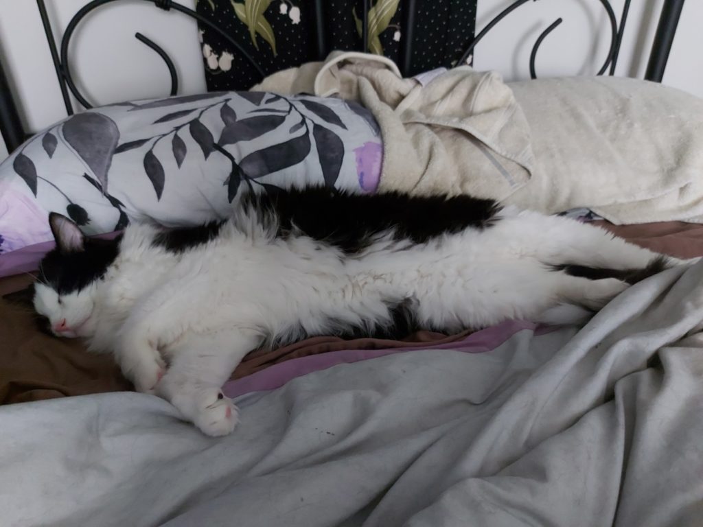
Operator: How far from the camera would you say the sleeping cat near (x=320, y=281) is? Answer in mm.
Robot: 687
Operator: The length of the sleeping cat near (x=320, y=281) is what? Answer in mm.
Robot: 700
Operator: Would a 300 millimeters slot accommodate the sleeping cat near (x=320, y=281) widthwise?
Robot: yep
